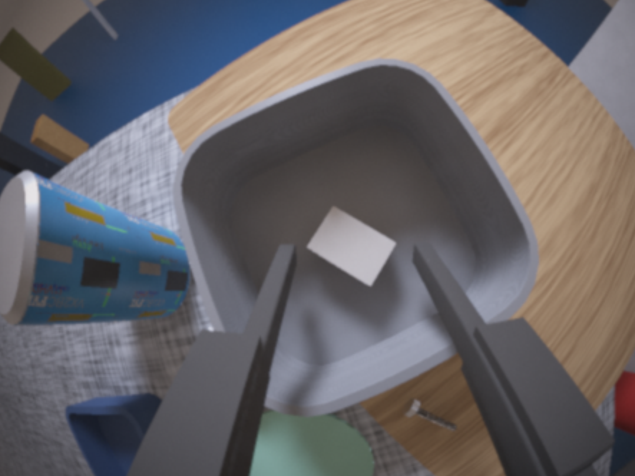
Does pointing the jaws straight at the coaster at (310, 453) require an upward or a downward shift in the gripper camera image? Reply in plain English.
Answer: In this camera frame, the fingers aim at the coaster once they move down.
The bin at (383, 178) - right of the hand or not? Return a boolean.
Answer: True
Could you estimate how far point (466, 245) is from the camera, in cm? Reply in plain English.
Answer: Relative to the camera, point (466, 245) sits at a depth of 16.0 cm.
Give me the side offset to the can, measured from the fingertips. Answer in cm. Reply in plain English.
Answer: Measured sideways from the fingers, the position of the can is 11.3 cm to the left.
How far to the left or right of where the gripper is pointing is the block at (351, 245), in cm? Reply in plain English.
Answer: The lateral move that lines the hand up with the block at (351, 245) is 0.2 cm to the left.
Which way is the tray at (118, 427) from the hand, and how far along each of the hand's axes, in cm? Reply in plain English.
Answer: In the end effector's own frame, reaching the tray at (118, 427) takes a move of 20.0 cm to the left, 15.4 cm down and 5.8 cm back.
